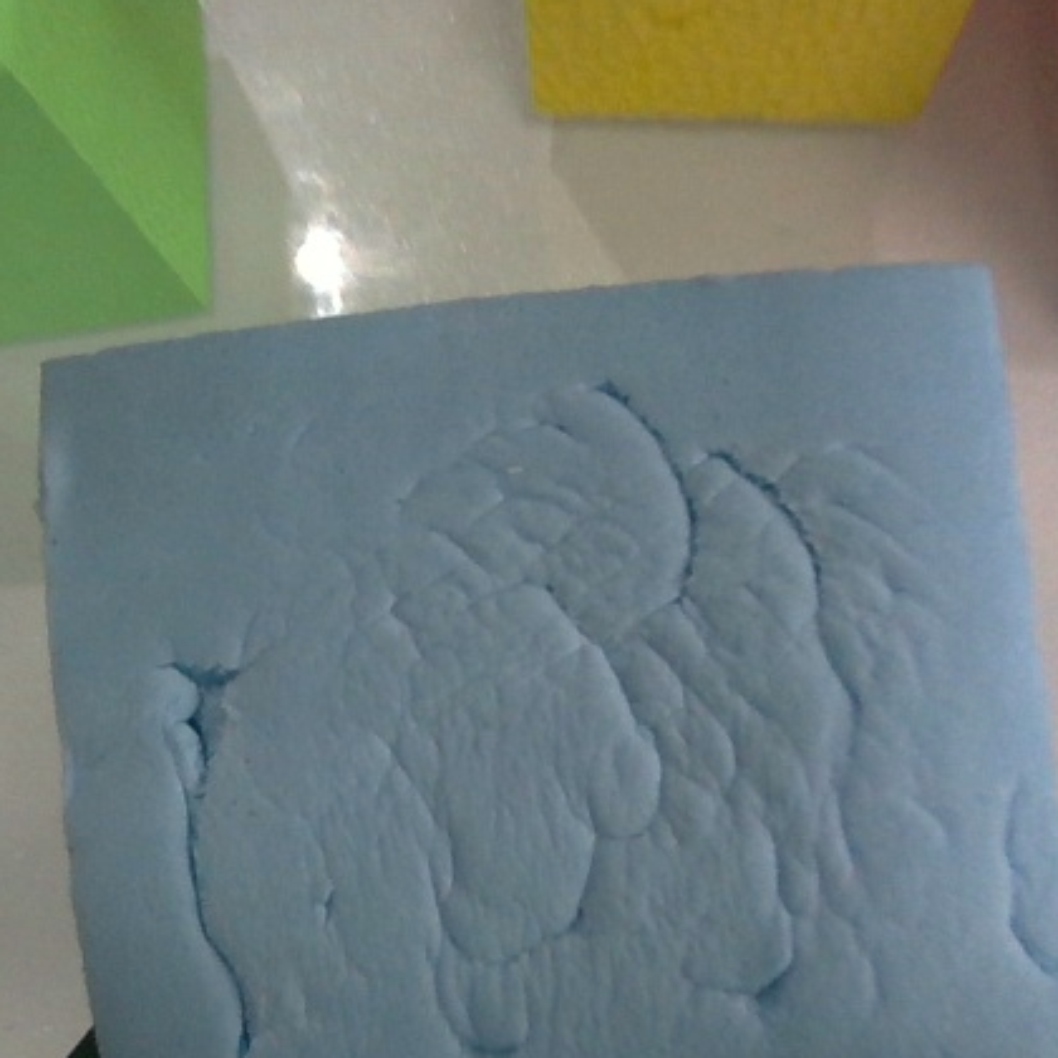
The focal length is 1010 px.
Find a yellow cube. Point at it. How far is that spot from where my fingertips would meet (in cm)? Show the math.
Where the fingertips would meet: at (478, 832), depth ≈ 10.0 cm
Yellow cube: at (696, 54), depth ≈ 15.1 cm
Ahead = object depth - fingertip depth = 15.1 - 10.0 = 5.1 cm
Right of the fingertips ≈ 3.7 cm
Down from the fingertips ≈ -10.6 cm
Total distance = √(ahead² + right² + down²) = √(5.1² + 3.7² + (-10.6)²) = 12.3 cm
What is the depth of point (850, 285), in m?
0.061
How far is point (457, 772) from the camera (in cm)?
6.0
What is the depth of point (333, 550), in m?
0.063
